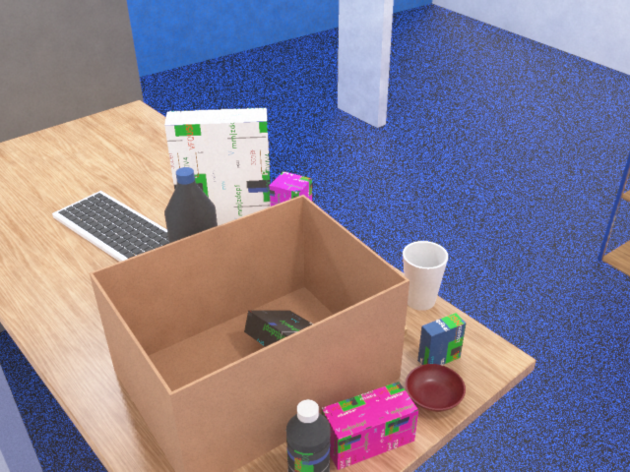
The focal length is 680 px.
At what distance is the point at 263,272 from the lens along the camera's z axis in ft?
4.23

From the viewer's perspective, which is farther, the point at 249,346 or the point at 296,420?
the point at 249,346

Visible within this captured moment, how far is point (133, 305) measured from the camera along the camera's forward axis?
3.776ft

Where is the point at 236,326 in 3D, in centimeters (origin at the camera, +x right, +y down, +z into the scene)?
(-14.7, 17.1, 128.5)

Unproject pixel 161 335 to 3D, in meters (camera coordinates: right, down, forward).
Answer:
(-0.272, 0.178, 1.222)

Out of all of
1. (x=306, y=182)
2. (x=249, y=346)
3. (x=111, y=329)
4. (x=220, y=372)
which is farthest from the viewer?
(x=306, y=182)

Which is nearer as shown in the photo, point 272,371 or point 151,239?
point 272,371

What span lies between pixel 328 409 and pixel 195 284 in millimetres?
340

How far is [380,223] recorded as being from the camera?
261.4 centimetres

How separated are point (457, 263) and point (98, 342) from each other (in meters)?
1.47

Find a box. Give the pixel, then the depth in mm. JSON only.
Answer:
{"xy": [370, 424], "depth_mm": 1009}

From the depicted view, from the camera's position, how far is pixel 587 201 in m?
2.73

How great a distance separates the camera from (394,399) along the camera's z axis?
1.05m

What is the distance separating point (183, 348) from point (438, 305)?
494mm

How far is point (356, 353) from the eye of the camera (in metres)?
1.07

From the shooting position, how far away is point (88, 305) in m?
1.34

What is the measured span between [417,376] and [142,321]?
48.3cm

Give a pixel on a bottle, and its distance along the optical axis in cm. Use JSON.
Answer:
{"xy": [308, 440], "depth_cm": 94.8}

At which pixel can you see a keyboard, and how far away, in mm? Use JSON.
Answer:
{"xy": [112, 226], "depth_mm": 1527}

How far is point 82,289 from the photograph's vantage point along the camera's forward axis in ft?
4.53
